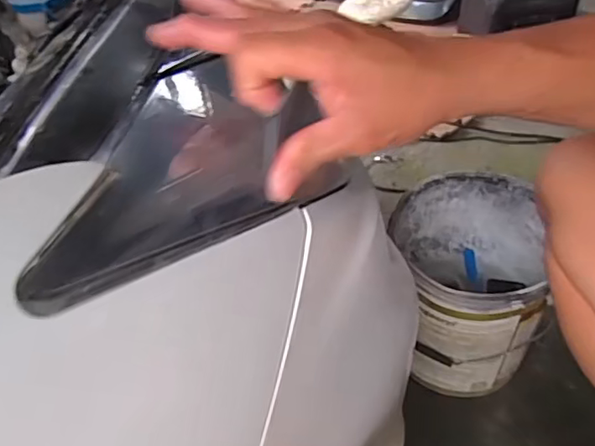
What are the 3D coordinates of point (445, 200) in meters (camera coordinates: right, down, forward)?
(0.281, -0.043, 1.098)

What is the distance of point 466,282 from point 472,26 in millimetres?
954

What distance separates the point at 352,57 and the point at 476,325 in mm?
696

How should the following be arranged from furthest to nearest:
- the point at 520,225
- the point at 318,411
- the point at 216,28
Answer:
the point at 520,225 > the point at 318,411 > the point at 216,28

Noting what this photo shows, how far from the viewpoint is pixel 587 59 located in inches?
13.52

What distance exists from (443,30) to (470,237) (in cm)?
132.2

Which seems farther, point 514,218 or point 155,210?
point 514,218

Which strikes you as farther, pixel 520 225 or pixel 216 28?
pixel 520 225

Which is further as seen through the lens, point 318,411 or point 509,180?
point 509,180

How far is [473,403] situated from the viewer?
1077 millimetres

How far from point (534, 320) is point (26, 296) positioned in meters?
0.85

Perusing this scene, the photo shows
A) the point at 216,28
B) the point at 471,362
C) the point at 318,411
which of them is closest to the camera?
the point at 216,28

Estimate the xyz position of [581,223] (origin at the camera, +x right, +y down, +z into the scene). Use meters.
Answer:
(0.290, 0.000, 0.595)

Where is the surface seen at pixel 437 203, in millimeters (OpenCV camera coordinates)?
(268, -38, 1103)

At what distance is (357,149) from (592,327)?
1.380 feet

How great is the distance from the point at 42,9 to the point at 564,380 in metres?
1.07

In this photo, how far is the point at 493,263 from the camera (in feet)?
3.86

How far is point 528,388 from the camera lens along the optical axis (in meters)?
1.10

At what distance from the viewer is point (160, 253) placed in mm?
257

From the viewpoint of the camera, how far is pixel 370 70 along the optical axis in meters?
0.30

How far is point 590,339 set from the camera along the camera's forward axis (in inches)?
24.06

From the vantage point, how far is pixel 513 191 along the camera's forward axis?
1.06 m

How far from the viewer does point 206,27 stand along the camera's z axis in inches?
12.77
